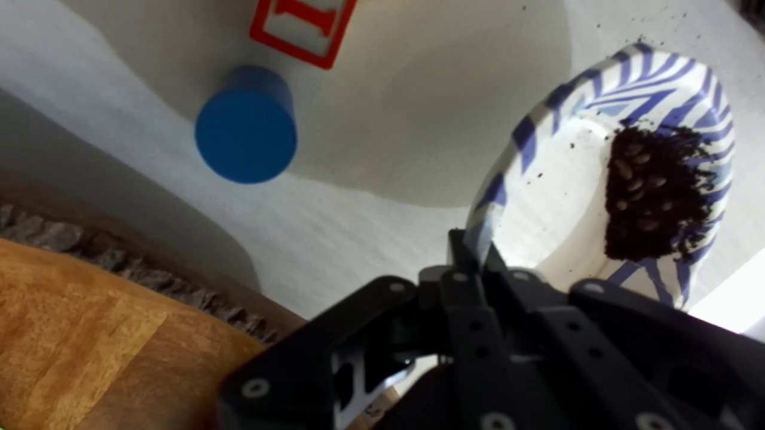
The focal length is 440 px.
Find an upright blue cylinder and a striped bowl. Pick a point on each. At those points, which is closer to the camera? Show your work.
Upright blue cylinder: pixel (247, 137), depth ≈ 13.5 cm
Striped bowl: pixel (555, 185), depth ≈ 23.3 cm
Compare the depths: 13.5 < 23.3
Closer to the camera: upright blue cylinder
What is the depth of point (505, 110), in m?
0.215
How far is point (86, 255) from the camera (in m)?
0.143
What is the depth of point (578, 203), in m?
0.239
